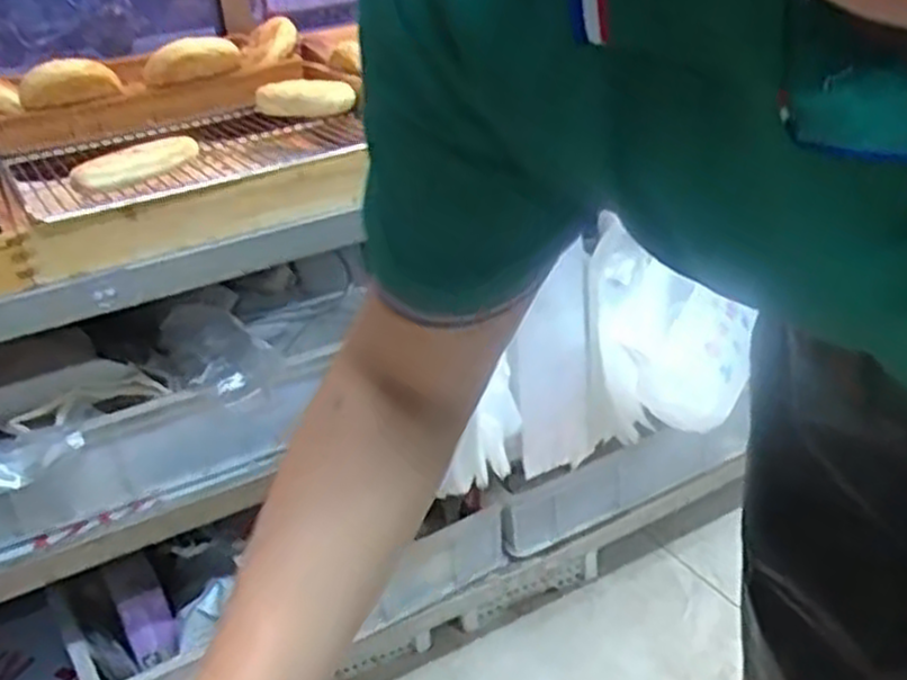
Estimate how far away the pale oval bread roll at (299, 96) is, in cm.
107.4
